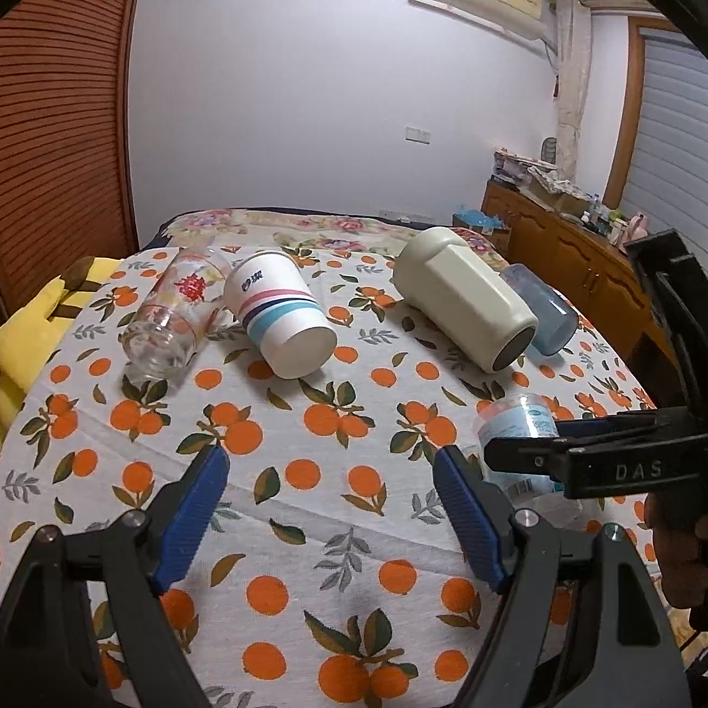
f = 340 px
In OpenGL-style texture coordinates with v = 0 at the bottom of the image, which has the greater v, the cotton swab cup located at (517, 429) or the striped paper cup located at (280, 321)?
the striped paper cup
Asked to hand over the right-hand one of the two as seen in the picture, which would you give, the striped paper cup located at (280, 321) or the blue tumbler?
the blue tumbler
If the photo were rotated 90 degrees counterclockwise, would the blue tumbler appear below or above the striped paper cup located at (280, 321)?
above
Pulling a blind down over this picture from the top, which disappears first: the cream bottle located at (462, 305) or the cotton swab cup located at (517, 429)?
the cream bottle
